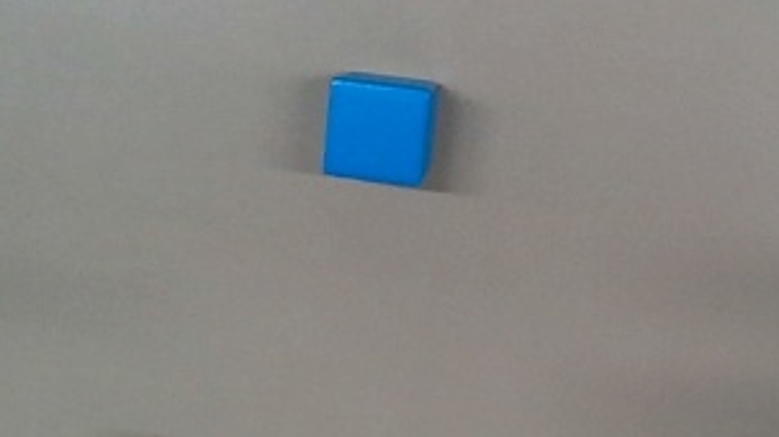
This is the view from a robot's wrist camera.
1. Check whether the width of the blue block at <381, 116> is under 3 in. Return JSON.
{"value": true}
